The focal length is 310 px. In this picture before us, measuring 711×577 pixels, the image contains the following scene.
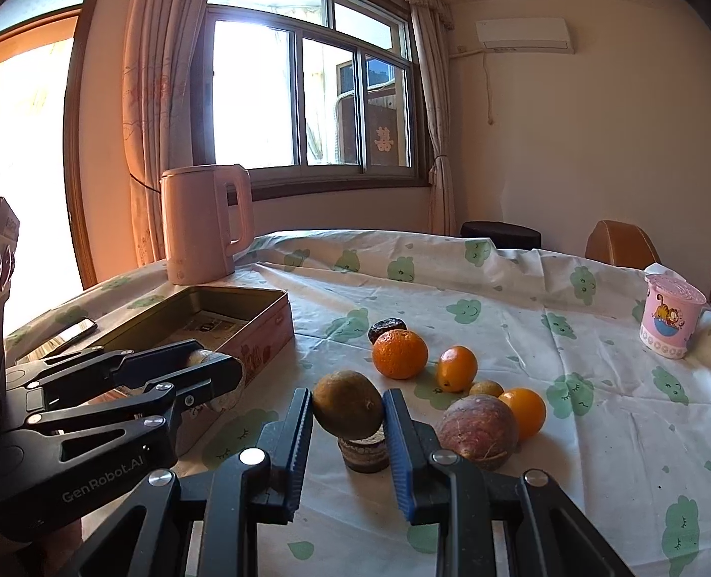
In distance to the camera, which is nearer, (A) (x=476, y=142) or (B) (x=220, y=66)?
(B) (x=220, y=66)

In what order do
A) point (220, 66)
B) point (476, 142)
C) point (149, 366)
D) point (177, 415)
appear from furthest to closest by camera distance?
1. point (476, 142)
2. point (220, 66)
3. point (149, 366)
4. point (177, 415)

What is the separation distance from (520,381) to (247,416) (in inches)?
8.92

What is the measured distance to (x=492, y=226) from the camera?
2.09 m

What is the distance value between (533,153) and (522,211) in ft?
1.64

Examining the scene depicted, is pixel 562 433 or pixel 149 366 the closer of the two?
pixel 149 366

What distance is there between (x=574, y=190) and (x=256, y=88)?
7.397 ft

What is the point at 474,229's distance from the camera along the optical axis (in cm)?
201.3

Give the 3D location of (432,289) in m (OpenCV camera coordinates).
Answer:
(0.110, 0.000, 0.433)

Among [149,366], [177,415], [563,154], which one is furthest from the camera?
[563,154]

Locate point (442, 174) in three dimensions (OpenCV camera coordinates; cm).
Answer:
(68.4, -91.1, 227.0)

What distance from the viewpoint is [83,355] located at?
12.4cm

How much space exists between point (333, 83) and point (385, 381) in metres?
1.98

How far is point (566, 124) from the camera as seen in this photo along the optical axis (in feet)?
5.65

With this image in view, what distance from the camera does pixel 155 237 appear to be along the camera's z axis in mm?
947

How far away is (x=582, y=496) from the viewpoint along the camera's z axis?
0.385 ft

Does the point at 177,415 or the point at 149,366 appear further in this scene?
the point at 149,366

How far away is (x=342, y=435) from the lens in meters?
0.10

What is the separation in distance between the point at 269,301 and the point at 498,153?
2531 mm

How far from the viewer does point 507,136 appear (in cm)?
209.1

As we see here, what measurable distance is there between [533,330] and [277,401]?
0.28 meters

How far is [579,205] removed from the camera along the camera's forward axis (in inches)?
73.46

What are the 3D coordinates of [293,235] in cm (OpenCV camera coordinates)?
(-11.8, -10.3, 58.4)
